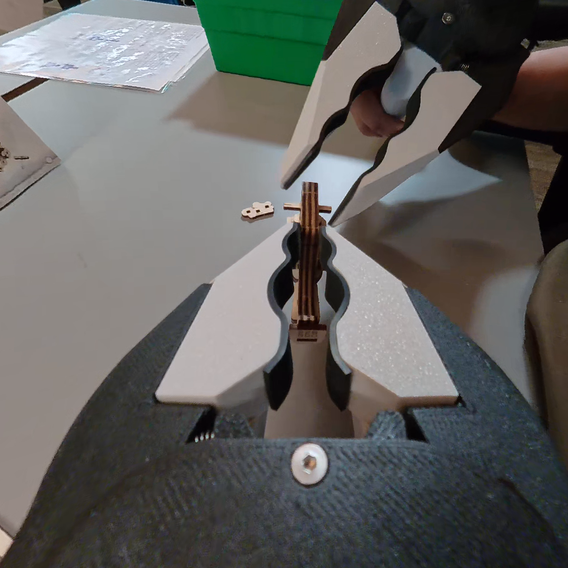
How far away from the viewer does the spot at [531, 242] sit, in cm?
22.8cm
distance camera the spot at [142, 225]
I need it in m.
0.260m
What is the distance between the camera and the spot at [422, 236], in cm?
23.7cm
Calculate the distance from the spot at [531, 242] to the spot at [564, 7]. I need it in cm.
164.0cm
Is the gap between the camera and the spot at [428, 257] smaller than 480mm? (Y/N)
Y
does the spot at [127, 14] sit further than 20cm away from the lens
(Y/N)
Y
